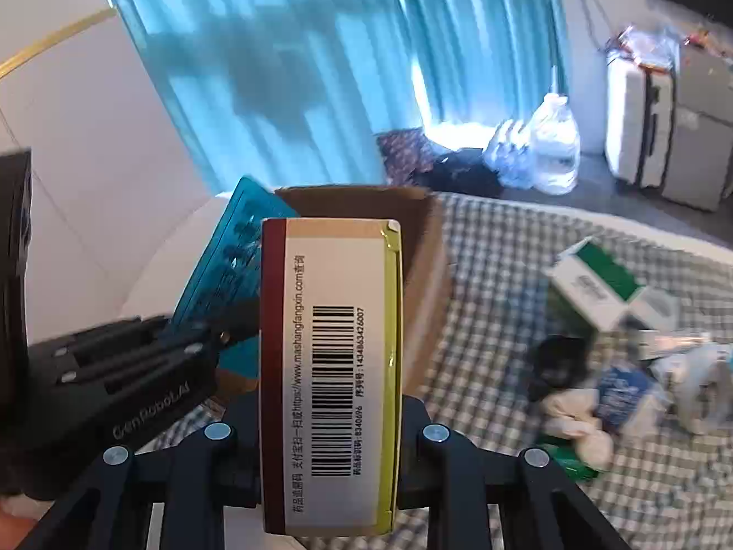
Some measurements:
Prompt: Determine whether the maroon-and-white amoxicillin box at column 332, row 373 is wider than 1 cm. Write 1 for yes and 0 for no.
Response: 1

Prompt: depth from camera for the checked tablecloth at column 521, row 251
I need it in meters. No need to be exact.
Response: 0.40 m.

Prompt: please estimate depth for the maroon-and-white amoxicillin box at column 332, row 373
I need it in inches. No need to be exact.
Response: 3 in.

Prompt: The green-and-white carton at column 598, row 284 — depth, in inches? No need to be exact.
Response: 10 in.

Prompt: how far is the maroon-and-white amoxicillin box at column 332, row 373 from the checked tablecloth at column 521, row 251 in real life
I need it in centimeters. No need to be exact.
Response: 42 cm.

